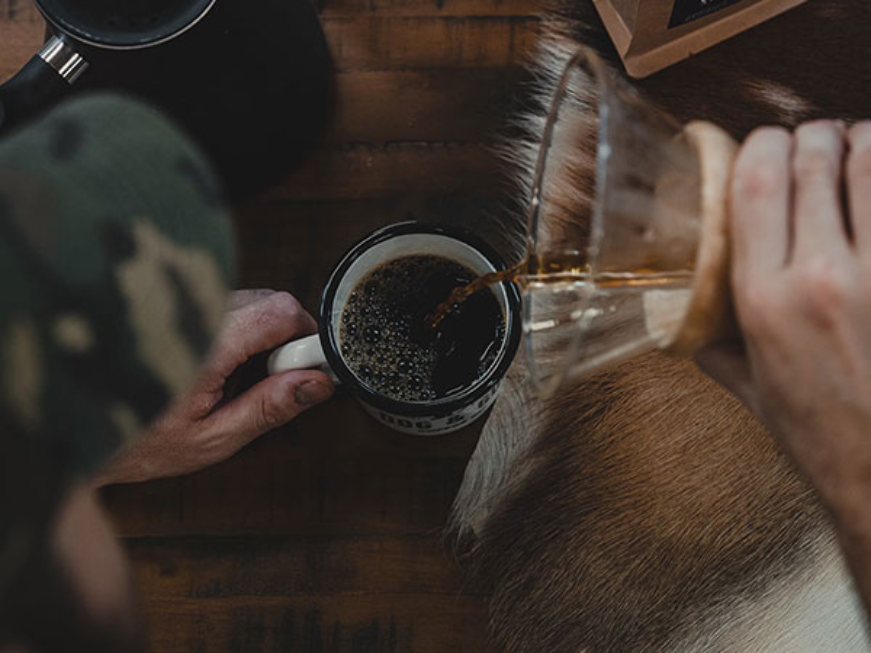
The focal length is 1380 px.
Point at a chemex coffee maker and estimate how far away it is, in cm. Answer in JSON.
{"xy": [623, 232], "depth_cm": 47.5}
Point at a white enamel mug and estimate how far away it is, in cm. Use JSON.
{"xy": [344, 286], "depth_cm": 61.5}
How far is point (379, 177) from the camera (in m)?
0.698
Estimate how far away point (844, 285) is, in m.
0.463
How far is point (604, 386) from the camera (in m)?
0.666
